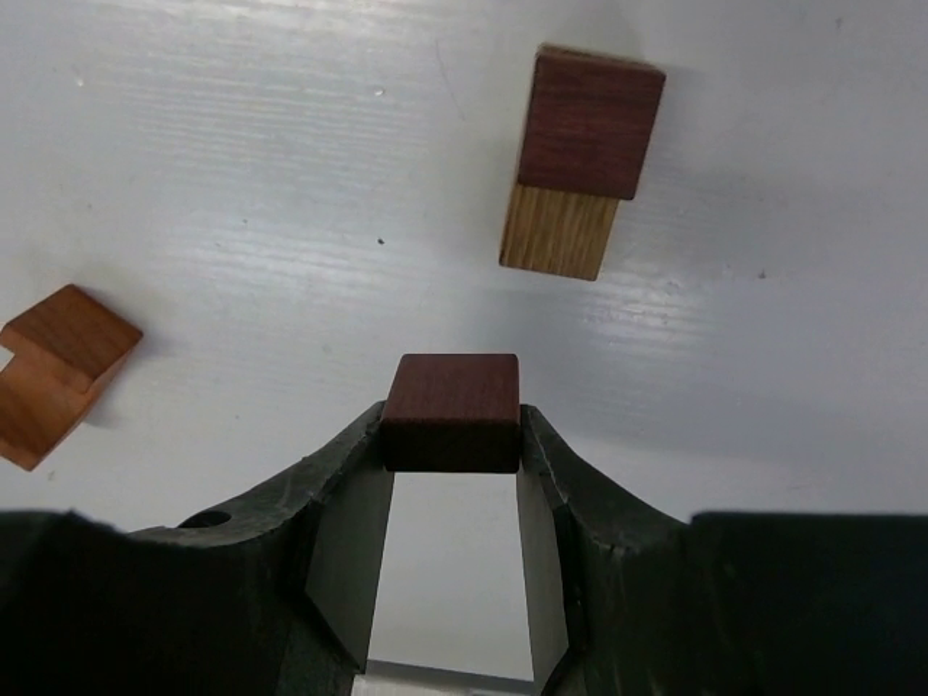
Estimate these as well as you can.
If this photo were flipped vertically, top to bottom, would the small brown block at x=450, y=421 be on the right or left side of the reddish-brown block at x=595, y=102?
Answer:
left
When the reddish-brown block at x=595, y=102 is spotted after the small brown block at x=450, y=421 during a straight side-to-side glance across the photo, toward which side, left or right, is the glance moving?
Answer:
right
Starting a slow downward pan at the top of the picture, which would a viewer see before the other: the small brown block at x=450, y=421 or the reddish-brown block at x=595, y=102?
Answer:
the reddish-brown block
